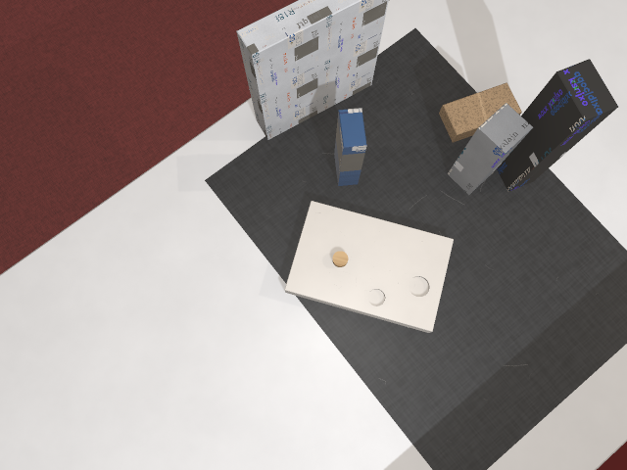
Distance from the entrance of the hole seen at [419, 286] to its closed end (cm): 0.3 centimetres
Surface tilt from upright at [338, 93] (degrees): 0 deg
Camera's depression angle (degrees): 76 deg
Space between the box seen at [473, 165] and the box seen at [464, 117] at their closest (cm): 1.7 centimetres
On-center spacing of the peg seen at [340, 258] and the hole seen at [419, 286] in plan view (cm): 8.1 centimetres
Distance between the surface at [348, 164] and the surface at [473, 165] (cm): 12.0 centimetres
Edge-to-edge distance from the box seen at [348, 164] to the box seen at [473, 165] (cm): 9.5 centimetres
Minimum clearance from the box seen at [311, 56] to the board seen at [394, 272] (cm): 8.6 centimetres
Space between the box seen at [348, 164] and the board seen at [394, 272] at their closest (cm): 2.8 centimetres
